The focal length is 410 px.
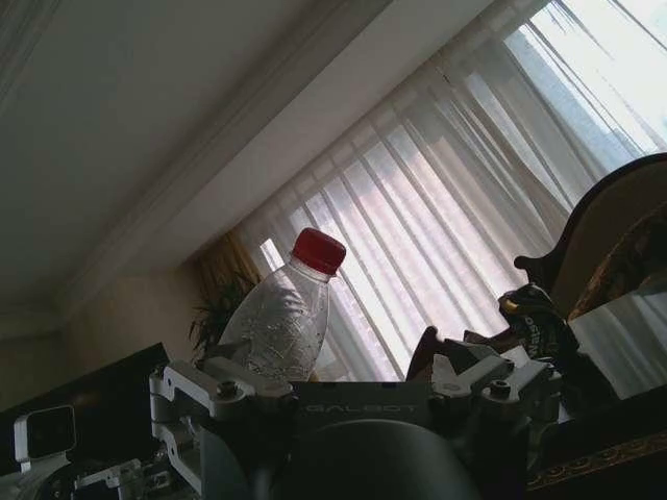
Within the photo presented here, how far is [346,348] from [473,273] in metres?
1.042

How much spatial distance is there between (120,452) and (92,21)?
6.662 feet

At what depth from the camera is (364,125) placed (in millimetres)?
2868

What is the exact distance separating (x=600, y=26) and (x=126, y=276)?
11.009ft

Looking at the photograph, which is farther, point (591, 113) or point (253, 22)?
point (591, 113)

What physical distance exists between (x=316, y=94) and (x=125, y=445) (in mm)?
2210

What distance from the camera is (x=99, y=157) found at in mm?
2126

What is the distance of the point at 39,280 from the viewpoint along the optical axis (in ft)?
9.368

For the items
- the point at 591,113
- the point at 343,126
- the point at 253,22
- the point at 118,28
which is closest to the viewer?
the point at 118,28

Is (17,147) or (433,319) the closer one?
(17,147)

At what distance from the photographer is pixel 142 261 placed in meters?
2.868

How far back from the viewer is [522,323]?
1.773 ft

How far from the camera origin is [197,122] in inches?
89.75

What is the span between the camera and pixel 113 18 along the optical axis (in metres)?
1.528

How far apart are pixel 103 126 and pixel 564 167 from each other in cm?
246.4

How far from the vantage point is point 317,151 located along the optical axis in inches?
111.33

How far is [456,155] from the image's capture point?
8.456 ft

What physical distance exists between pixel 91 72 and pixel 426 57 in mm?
1822

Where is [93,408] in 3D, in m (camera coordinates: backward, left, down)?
(-2.286, 1.345, 0.885)

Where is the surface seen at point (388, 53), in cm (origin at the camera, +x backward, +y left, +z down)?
(-219.7, -31.2, -108.0)

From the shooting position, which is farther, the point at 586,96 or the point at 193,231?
the point at 193,231

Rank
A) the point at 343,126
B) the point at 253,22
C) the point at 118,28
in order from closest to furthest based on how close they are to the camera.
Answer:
the point at 118,28
the point at 253,22
the point at 343,126

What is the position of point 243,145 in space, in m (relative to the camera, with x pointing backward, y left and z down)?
(-2.260, 0.483, -0.598)
